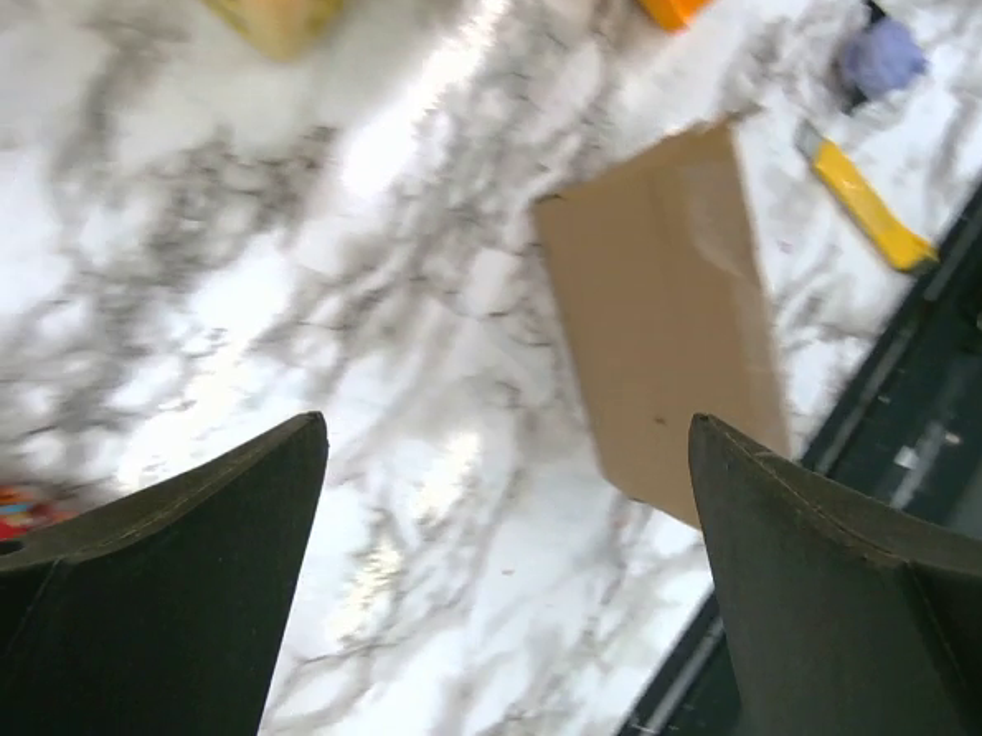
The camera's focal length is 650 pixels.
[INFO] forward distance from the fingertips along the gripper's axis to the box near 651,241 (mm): 126
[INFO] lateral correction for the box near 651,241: right
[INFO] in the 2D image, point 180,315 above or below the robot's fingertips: above
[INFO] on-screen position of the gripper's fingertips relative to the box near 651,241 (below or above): below
